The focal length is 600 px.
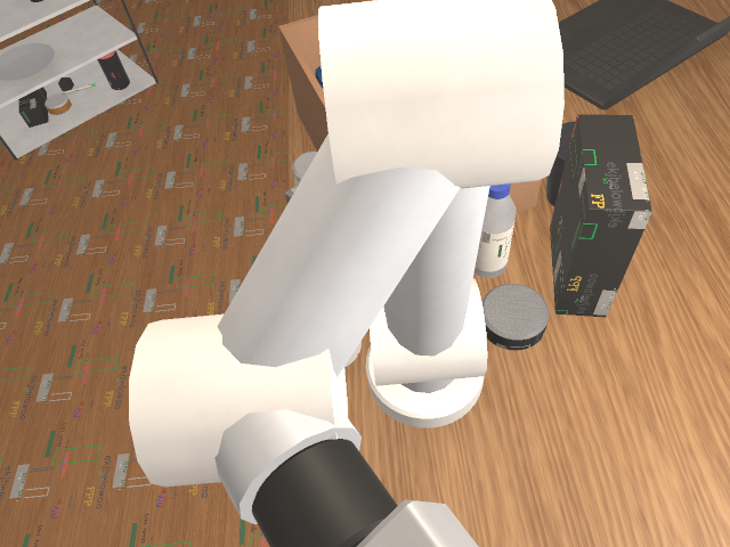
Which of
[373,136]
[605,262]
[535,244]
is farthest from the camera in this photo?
[535,244]

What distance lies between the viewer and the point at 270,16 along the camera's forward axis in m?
2.49

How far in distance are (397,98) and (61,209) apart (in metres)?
1.89

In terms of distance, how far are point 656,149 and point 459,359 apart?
1.870 ft

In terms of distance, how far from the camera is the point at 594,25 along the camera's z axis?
1149 mm

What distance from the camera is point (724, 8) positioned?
1.17 m

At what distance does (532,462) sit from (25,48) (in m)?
2.23

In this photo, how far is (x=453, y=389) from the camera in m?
0.70

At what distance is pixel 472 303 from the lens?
62.4 centimetres

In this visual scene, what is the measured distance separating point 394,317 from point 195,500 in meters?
0.97

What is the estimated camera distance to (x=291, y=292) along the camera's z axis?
0.34 meters

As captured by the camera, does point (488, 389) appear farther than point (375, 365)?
Yes

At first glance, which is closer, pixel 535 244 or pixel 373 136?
pixel 373 136

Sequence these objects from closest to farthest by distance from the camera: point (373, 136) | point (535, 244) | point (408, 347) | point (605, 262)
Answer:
point (373, 136) < point (408, 347) < point (605, 262) < point (535, 244)

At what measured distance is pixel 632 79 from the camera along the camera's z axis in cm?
104.5

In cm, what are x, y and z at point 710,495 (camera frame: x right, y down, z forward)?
(36.8, 23.7, 64.2)

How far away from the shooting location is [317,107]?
872 millimetres

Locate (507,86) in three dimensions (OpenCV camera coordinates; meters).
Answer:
(0.070, -0.093, 0.298)

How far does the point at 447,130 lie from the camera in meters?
0.31

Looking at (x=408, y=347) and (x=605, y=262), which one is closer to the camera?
(x=408, y=347)

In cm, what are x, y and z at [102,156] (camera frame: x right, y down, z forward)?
(-89.4, -39.8, 204.7)

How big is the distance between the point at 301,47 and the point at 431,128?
0.75 m

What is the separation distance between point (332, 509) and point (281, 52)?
225.9cm
